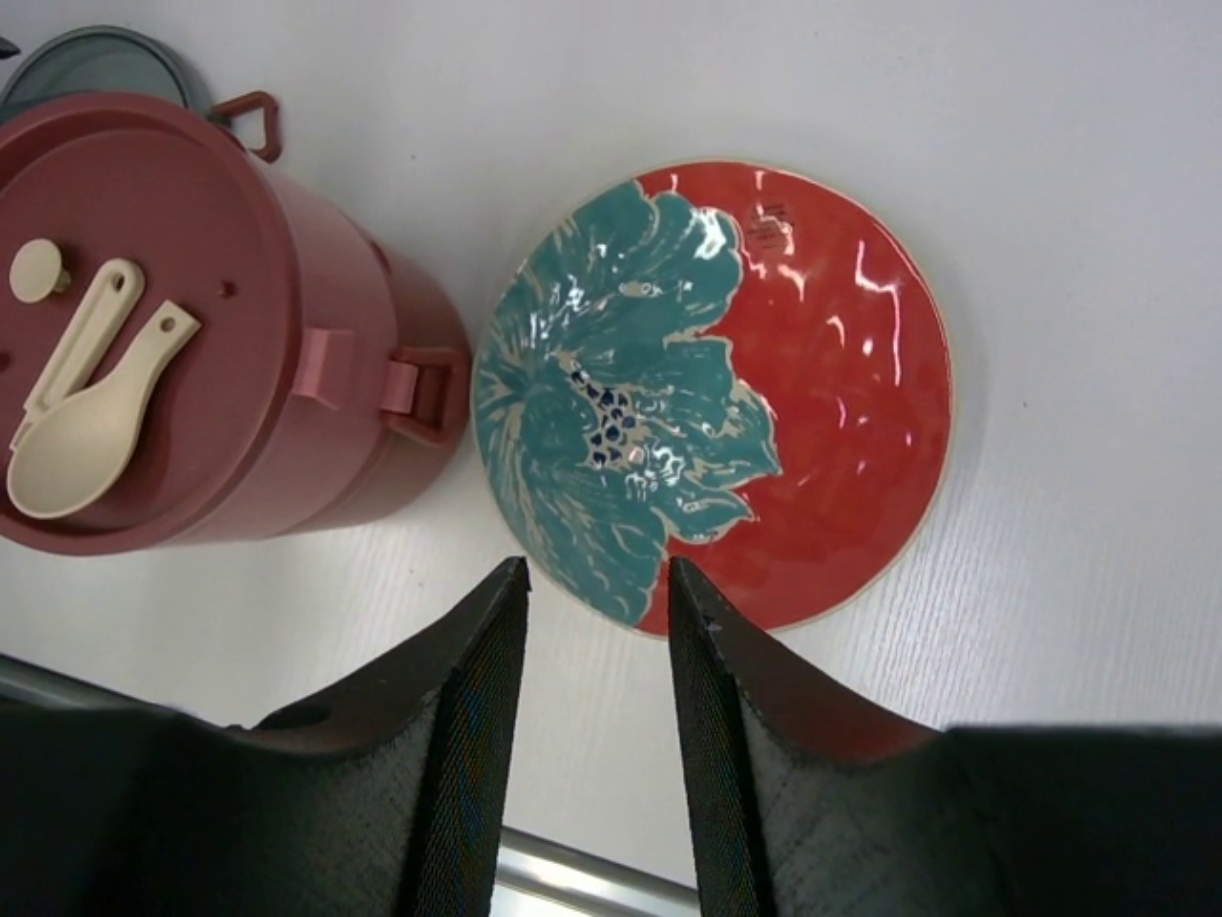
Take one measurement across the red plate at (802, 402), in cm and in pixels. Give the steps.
Physical size ≈ 21.0 cm
Opposite edges: (474, 409), (949, 385)
Apparent size = √((949 - 474)² + (409 - 385)²) = 476 px
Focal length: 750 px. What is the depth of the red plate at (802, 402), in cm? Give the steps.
Distance = focal length · physical size / apparent size = 750 · 21.0 / 476 = 33.1 cm
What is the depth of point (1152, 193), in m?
0.321
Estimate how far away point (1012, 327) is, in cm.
33.1
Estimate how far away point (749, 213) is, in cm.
33.6
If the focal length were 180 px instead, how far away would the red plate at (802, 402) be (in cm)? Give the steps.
Distance = focal length · physical size / apparent size = 180 · 21.0 / 476 = 7.9 cm
